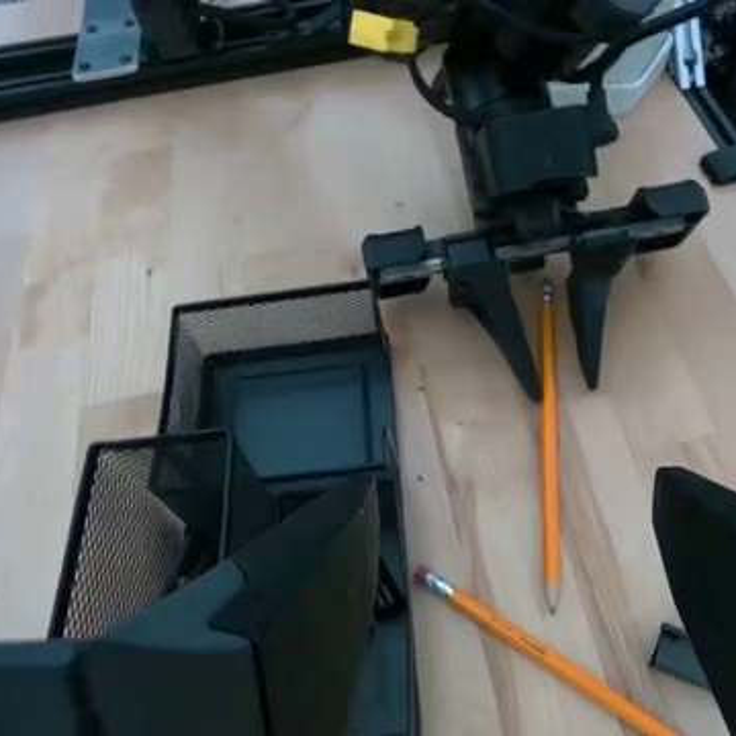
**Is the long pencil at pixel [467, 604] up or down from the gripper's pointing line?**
down

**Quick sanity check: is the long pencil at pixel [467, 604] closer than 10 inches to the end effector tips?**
yes

